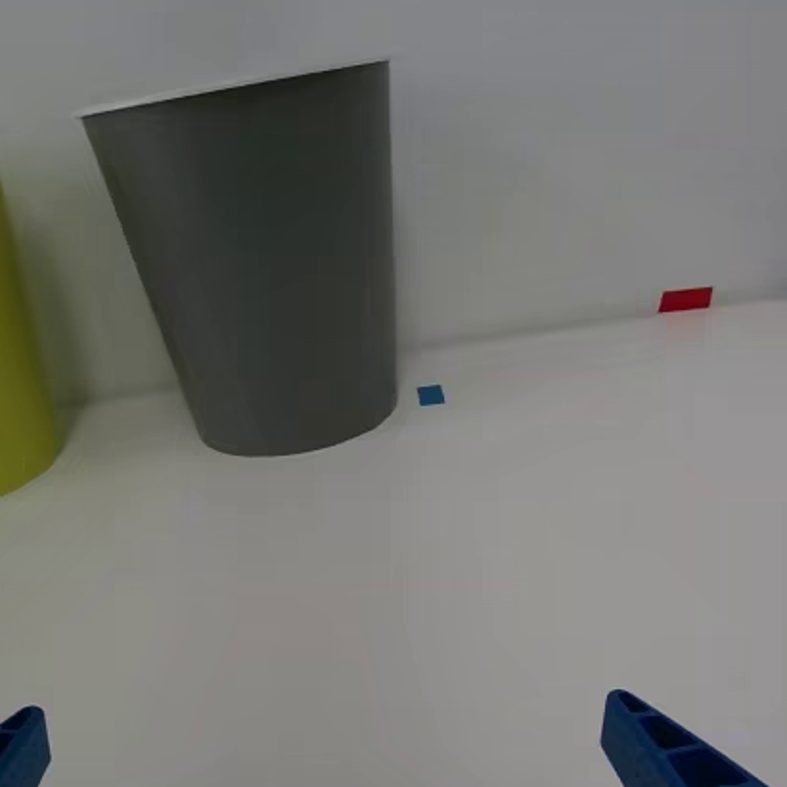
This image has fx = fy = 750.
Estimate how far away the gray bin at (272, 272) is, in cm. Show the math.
Physical size ≈ 23.0 cm
Opposite edges: (233, 85), (293, 454)
Size in the image = √((293 - 233)² + (454 - 85)²) = 374 px
Depth = focal length · physical size / size in the image = 750 · 23.0 / 374 = 46.1 cm
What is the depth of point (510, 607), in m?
0.346
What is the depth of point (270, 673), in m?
0.332
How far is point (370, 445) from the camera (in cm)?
52.0
